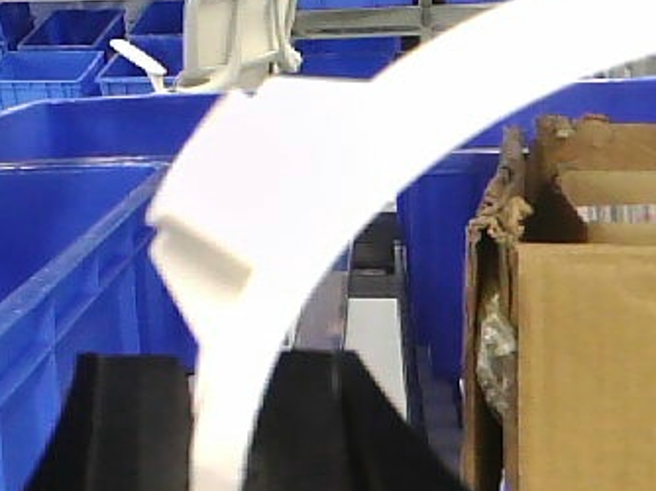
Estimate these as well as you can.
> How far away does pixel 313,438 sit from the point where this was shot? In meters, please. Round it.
0.10 m
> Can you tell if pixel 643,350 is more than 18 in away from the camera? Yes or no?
no
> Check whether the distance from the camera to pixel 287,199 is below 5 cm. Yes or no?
no
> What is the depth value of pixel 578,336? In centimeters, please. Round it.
33 cm
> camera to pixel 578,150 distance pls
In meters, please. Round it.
0.50 m
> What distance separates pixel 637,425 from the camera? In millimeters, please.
340 mm
